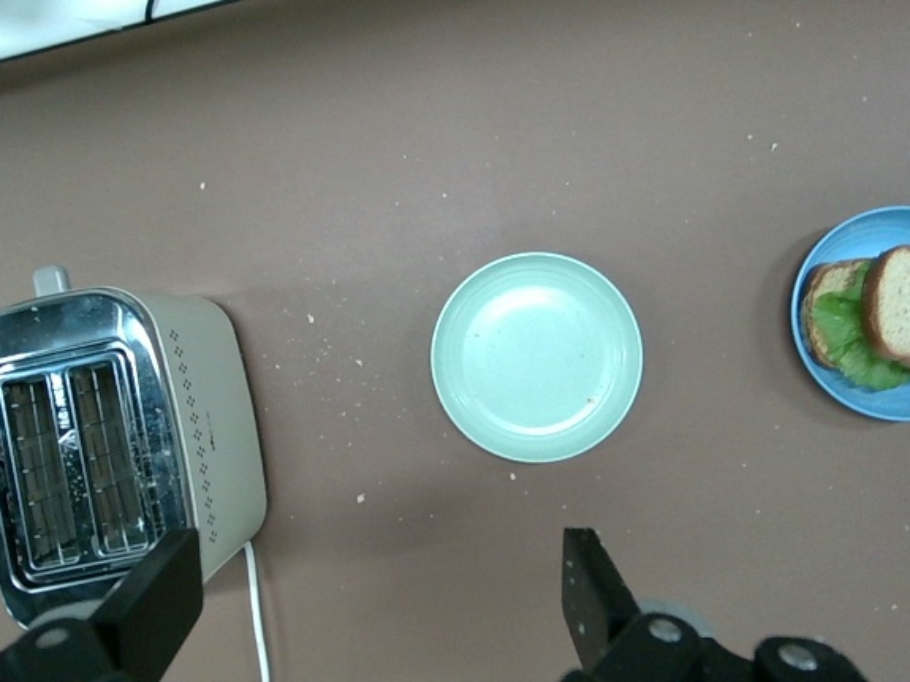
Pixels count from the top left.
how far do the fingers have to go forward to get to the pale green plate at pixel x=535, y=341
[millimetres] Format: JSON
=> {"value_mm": 431}
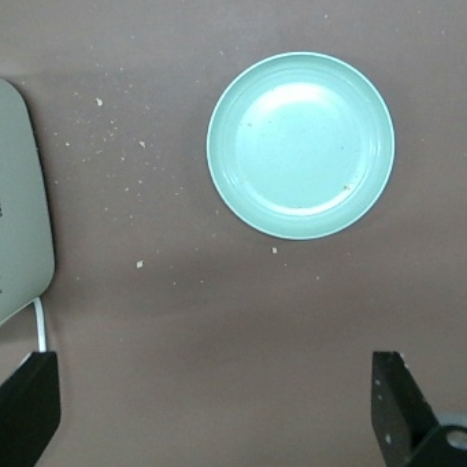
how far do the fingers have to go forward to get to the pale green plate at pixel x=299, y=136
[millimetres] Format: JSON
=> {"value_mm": 417}
